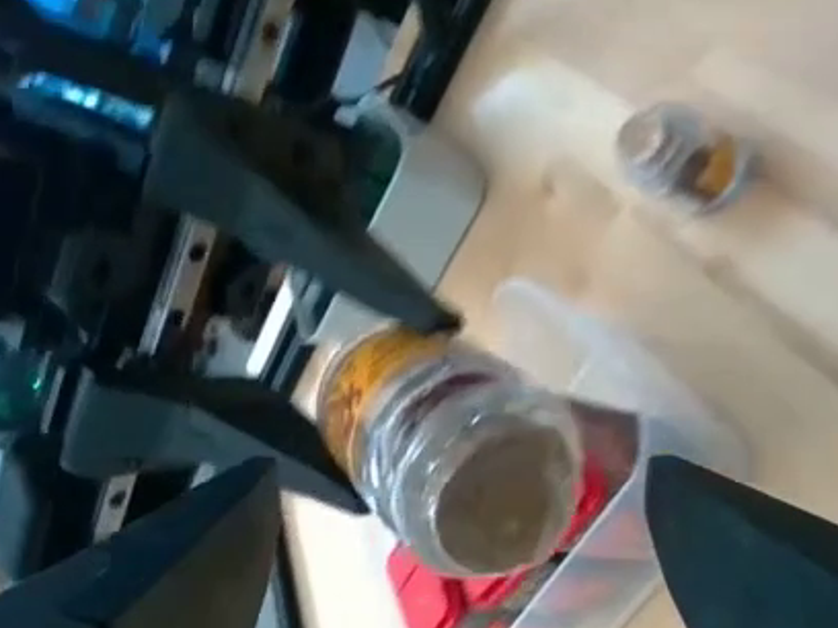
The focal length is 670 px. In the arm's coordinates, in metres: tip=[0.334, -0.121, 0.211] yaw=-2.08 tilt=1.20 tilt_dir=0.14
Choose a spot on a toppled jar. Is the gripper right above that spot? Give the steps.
Toppled jar: at (450, 438)
Where the gripper would land: (475, 482)
Error right in the picture ≈ -0.001 m
Error up in the picture ≈ 0.008 m
Picture right, in the arm's axes = (cos(yaw), sin(yaw)) = (cos(-2.08), sin(-2.08)) = (-0.487, -0.873)
Picture up, in the arm's axes = (-sin(yaw), cos(yaw)) = (0.873, -0.487)
Move = error right × picture right + error up × picture up = -0.001 × (-0.487, -0.873) + 0.008 × (0.873, -0.487) = (0.007, -0.003) m
Target = tip + move = (0.334, -0.121) + (0.007, -0.003) = (0.341, -0.124) m
Distance to move = √(0.007² + (-0.003)²) = 0.008 m
Lined up (within 0.02 m)? 0.008 < 0.02, so yes
